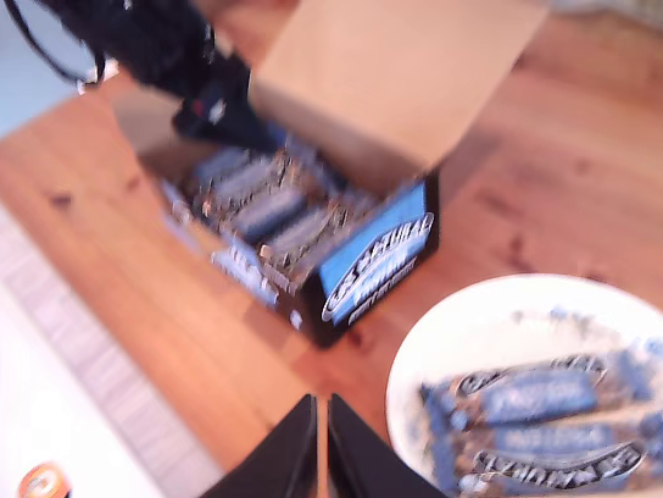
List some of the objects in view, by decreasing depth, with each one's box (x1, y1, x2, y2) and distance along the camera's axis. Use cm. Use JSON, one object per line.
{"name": "blue snack bar", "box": [260, 205, 355, 270], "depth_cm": 48.8}
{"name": "blue snack bar", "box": [230, 187, 308, 245], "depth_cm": 48.5}
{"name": "cardboard snack box", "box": [116, 0, 546, 347], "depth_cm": 45.1}
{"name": "blue snack bar", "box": [422, 350, 653, 430], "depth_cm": 34.5}

